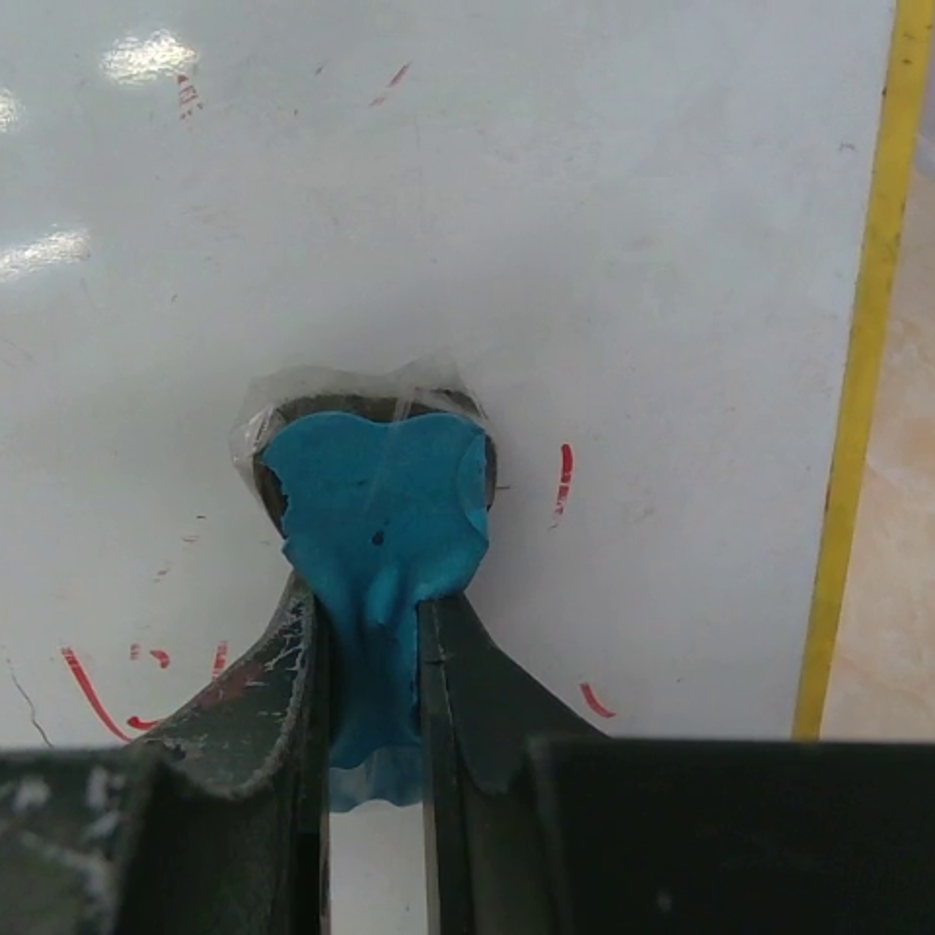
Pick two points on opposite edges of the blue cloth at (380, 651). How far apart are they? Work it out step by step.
Real span ≈ 5.4 cm
Edges: (374, 423), (385, 797)
Span in the image = √((385 − 374)² + (797 − 423)²) = 374 px
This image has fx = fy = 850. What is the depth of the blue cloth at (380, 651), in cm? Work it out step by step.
Distance from the camera = focal length × real span / span in the image = 850 × 5.4 / 374 = 12.3 cm
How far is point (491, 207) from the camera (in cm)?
11.9
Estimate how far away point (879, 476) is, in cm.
33.8
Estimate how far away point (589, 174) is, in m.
0.119
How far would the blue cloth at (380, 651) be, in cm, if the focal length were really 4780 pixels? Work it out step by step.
Distance from the camera = focal length × real span / span in the image = 4780 × 5.4 / 374 = 69.0 cm
